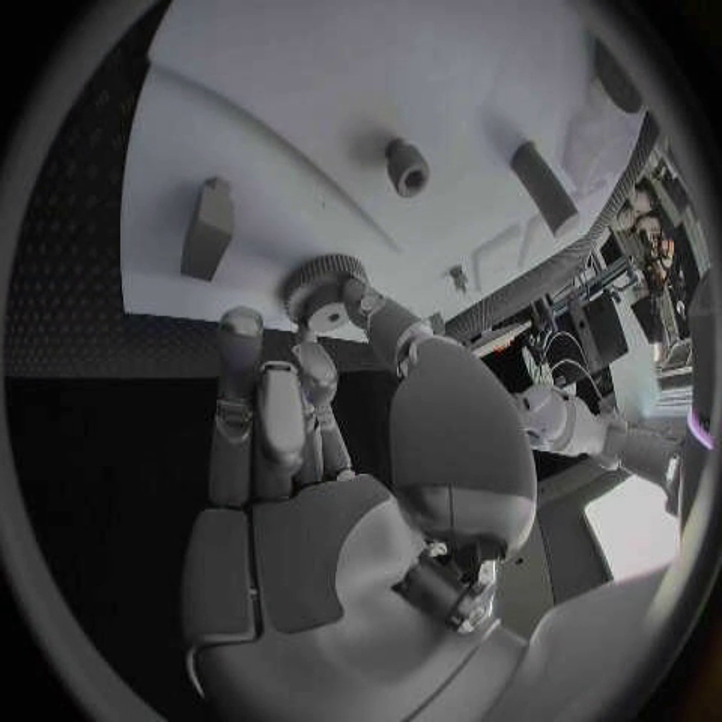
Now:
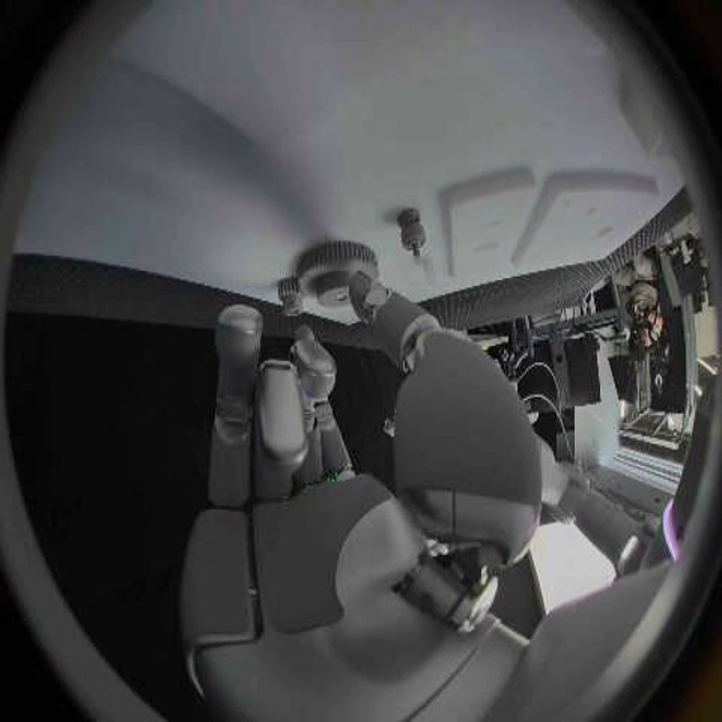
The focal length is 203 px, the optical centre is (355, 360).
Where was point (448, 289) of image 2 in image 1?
[476, 300]
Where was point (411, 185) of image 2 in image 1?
[458, 255]
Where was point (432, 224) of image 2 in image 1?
[467, 268]
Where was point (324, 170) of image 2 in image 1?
[420, 260]
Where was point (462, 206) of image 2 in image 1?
[485, 257]
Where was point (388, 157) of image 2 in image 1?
[450, 247]
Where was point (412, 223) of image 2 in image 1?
[460, 273]
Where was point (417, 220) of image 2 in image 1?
[461, 270]
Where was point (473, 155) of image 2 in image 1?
[488, 233]
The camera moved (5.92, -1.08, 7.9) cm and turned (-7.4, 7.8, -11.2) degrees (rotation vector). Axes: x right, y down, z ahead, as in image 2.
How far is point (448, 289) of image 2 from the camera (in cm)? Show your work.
In image 1: (476, 300)
Lens distortion: too large to triangulate
Depth by eye ≈ 22.9 cm
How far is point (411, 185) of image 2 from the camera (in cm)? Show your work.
In image 1: (458, 255)
Lens distortion: too large to triangulate
Depth by eye ≈ 8.2 cm
